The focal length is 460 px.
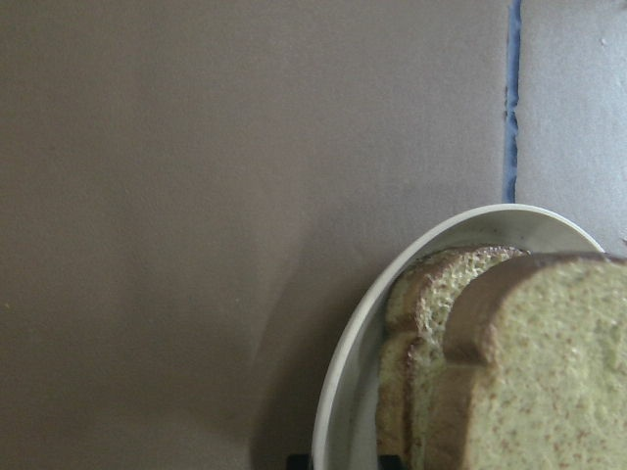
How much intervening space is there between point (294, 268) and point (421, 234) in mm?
65

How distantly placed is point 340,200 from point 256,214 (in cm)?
3.8

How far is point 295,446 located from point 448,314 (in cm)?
7.7

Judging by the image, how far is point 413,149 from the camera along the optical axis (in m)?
0.208

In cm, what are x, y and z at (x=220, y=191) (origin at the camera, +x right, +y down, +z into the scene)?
(-3.4, -1.7, 16.7)

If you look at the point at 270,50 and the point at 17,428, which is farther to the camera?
the point at 270,50

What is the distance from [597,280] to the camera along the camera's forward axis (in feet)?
0.514

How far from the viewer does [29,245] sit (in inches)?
5.46

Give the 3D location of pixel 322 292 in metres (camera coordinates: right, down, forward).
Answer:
(0.004, 0.022, 0.183)

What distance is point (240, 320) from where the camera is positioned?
167mm

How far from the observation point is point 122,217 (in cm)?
15.1

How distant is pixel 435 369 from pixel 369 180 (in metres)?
0.081

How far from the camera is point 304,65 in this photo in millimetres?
184

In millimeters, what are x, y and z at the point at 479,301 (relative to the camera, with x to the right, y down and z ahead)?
(55, 21, 151)

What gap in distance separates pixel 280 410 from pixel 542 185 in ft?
0.598

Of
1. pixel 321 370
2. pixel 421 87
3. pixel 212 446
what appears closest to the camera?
pixel 212 446

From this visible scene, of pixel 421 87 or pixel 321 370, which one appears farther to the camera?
pixel 421 87

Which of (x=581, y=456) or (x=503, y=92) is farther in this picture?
(x=503, y=92)

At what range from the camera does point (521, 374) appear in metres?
0.145

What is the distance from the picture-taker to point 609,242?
275 mm

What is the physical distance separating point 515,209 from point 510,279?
67 millimetres

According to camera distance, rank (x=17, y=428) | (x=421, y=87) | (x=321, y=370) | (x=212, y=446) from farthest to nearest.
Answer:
(x=421, y=87)
(x=321, y=370)
(x=212, y=446)
(x=17, y=428)

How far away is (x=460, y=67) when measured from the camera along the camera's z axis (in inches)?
8.81
